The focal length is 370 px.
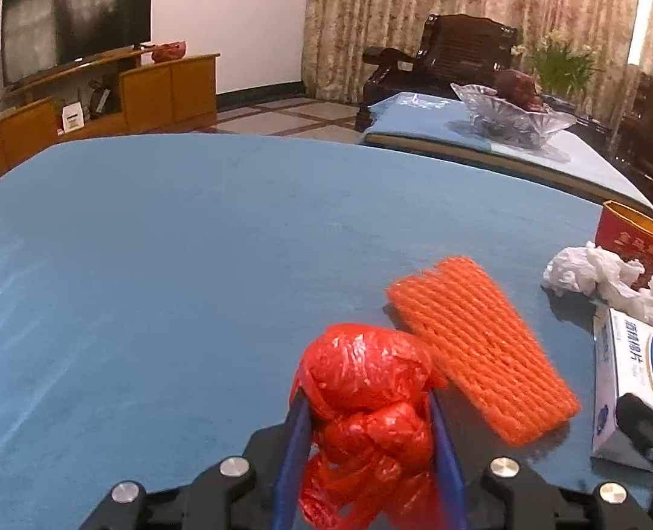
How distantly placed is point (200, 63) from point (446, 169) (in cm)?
268.4

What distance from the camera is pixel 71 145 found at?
0.662 meters

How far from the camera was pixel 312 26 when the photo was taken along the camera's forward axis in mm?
3343

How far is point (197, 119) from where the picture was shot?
267.3 cm

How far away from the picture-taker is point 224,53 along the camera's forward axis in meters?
2.901

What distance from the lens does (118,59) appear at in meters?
1.980

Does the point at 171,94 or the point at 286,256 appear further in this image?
the point at 171,94

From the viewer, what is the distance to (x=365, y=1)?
283.0 centimetres

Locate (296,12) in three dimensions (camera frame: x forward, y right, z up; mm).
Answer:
(3249, -390, 2660)

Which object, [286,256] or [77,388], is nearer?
[77,388]

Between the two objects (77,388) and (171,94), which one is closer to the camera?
(77,388)

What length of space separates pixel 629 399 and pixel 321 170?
0.399 meters

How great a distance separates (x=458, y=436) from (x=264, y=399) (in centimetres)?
12.5

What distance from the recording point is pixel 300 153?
1.645 ft

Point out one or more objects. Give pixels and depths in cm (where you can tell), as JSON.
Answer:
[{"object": "crumpled red plastic bag", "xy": [368, 396], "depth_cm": 10.0}, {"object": "TV", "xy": [78, 28]}, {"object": "net", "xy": [479, 354]}, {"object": "blue table", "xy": [126, 276], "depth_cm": 27.0}]

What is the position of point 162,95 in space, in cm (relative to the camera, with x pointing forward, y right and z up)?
(233.0, -121.7, 125.4)

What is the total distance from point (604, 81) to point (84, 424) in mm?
2961

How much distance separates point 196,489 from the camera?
64mm
